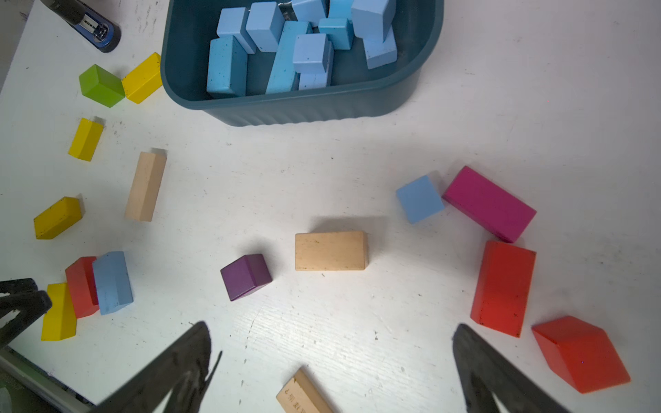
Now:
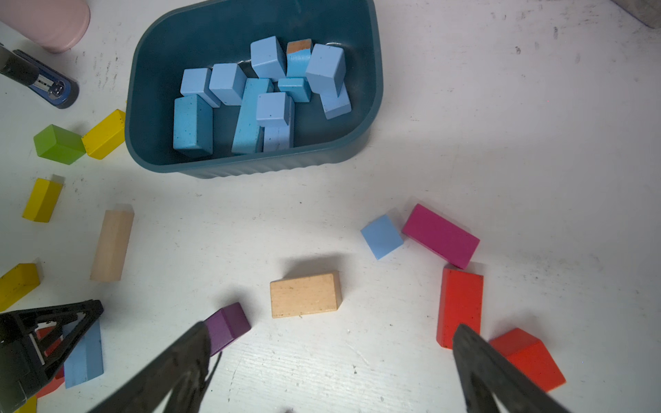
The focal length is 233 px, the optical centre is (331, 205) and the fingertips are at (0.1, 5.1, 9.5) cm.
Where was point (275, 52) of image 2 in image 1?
out of view
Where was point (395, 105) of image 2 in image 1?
[447, 55]
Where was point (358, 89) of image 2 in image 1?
[407, 38]
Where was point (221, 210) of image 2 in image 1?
[250, 160]
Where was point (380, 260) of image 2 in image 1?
[414, 225]
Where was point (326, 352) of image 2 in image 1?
[347, 314]
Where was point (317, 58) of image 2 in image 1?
out of view
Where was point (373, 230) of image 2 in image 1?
[410, 192]
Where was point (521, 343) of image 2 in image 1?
[574, 333]
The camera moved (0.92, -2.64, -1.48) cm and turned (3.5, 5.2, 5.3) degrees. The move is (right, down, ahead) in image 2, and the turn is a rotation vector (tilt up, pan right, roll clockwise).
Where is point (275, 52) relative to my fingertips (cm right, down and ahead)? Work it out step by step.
In image 1: out of view, so can't triangulate
Estimated depth ≈ 25.2 cm
Right of the camera ≈ -6.0 cm
Down from the camera ≈ -15.5 cm
From the fingertips = (right, down, depth) − fingertips = (-6.0, -15.5, 25.2) − (0.1, 5.1, 9.5) = (-6.1, -20.6, 15.7) cm
If I closed now, would that point be between the fingertips? no
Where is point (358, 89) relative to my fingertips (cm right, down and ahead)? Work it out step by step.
In image 1: (407, 38)
Lens distortion: small
With the camera's turn undone = (407, 38) rotated by (-3.5, -5.2, -5.3) degrees = (368, 57)
Disparity in y = 57 − 89 = -32 px
Pixels from centre = 57 − 205 = -148 px
Depth = (focal length × move down − pixels from centre × move ahead) ÷ disparity = (233 × (-2.64) − (-148) × (-1.48)) ÷ (-32) = (-615.12 − 219.04) ÷ (-32) = -834.16 ÷ (-32) = 26.1 cm
Right of the camera ≈ 3.1 cm
Down from the camera ≈ -12.1 cm
From the fingertips = (right, down, depth) − fingertips = (3.1, -12.1, 26.1) − (0.1, 5.1, 9.5) = (3.0, -17.2, 16.6) cm
If I closed now, would that point be between the fingertips? no
